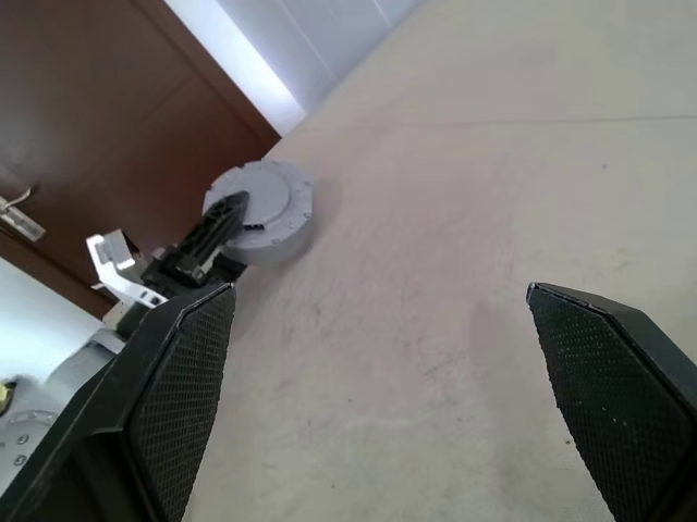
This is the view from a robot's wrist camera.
[request] Is the point at (401, 369) less than 10 centimetres out from the lens?
[reply] No.
[request] Is the lid at (267, 204) more in the foreground than the point at (472, 297)?
[reply] No.
[request] distance camera the point at (170, 407)
[reply] 6.6 centimetres.
[request] What depth would a depth sensor at the camera report for the point at (504, 433)?
[reply] 15.5 centimetres.
[request] In this image, which is closer: the point at (229, 321) or the point at (325, 276)?
[reply] The point at (229, 321).
[request] Please tell me the depth of the point at (217, 244) as seen from the camera.
[reply] 29.3 centimetres.
[request] The point at (170, 407) is how far from the lid at (267, 204)?
[reply] 27.0 centimetres.
